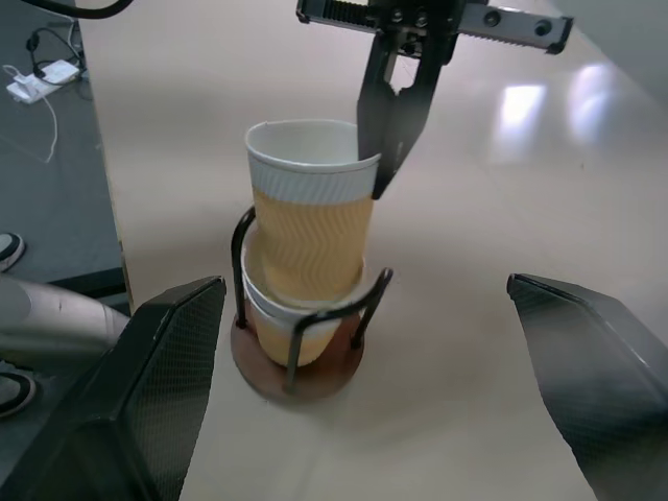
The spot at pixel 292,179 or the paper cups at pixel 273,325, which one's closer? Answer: spot at pixel 292,179
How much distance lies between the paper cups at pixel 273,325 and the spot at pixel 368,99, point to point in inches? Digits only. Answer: 5.5
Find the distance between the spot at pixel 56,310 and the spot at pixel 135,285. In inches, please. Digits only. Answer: 6.2
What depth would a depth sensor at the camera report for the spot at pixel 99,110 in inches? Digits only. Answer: 16.6
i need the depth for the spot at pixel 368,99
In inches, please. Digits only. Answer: 7.2
